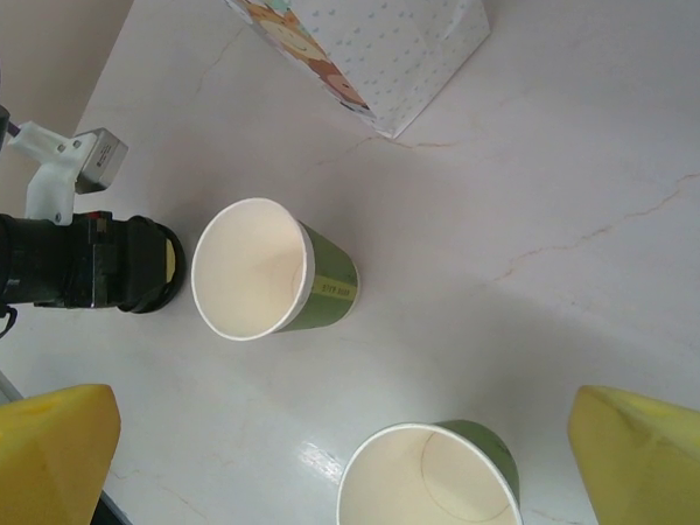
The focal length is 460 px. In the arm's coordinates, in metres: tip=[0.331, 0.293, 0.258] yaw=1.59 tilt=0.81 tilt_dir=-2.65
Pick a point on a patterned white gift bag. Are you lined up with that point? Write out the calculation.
Patterned white gift bag: at (375, 35)
Where the gripper would land if it went straight down: (497, 372)
Offset right in the image ≈ -0.043 m
Offset up in the image ≈ 0.198 m
Image right, in the arm's axes = (cos(yaw), sin(yaw)) = (cos(1.59), sin(1.59)) = (-0.019, 1.000)
Image up, in the arm's axes = (-sin(yaw), cos(yaw)) = (-1.000, -0.019)
Move = offset right × image right + offset up × image up = -0.043 × (-0.019, 1.000) + 0.198 × (-1.000, -0.019) = (-0.197, -0.047) m
New position = tip + move = (0.331, 0.293) + (-0.197, -0.047) = (0.134, 0.246) m
Length of the move = √((-0.197)² + (-0.047)²) = 0.203 m
Lined up (within 0.02 m)? 0.203 ≥ 0.02, so no
